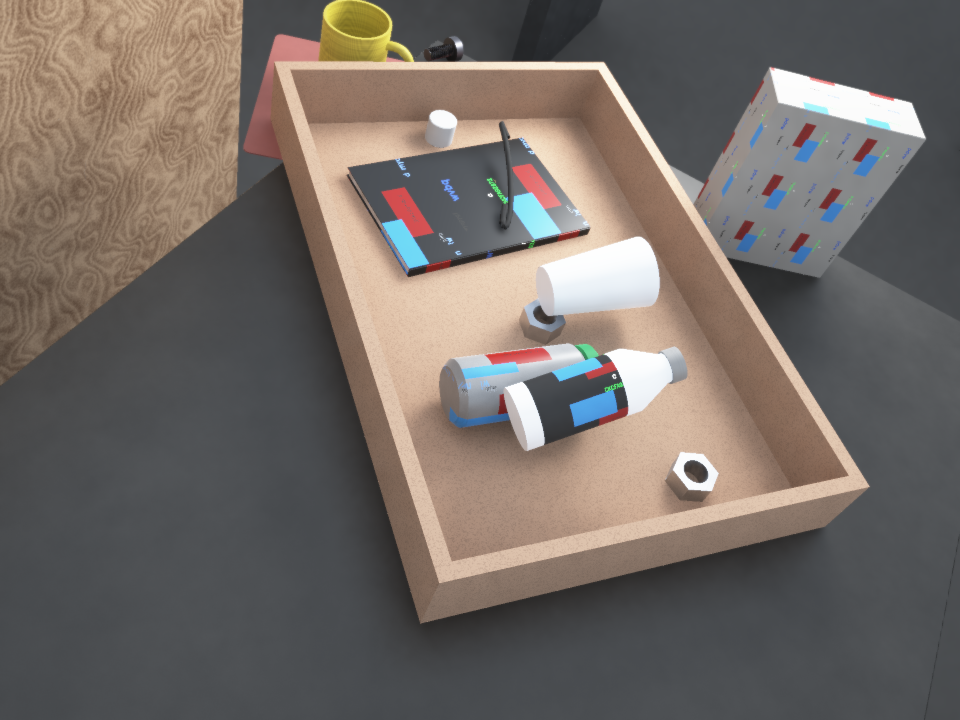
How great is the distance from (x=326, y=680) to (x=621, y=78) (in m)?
2.188

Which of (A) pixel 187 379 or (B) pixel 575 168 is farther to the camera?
(B) pixel 575 168

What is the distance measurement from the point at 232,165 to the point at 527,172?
0.705 meters

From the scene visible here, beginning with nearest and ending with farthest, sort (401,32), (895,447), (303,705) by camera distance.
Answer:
(303,705) < (895,447) < (401,32)

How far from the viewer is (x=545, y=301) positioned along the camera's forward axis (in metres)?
0.890

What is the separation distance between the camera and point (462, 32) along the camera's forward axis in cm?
248.7

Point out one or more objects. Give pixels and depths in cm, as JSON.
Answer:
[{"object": "book", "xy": [464, 205], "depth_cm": 98.4}, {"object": "nut", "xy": [538, 328], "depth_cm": 88.8}]

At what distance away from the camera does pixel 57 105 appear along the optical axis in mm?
1100

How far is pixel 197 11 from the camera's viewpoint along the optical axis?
48.98 inches

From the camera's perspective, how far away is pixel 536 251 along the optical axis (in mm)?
982

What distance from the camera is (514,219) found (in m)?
0.988

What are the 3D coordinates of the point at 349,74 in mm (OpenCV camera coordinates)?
(-142, -310, 987)

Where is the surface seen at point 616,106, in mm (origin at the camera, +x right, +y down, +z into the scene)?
(160, -298, 1069)

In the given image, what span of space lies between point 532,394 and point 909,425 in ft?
1.525

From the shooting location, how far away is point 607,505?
0.804 meters

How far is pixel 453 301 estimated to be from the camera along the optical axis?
91.0 cm

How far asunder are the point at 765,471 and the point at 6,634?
652 millimetres

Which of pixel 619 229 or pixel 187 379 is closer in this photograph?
pixel 187 379
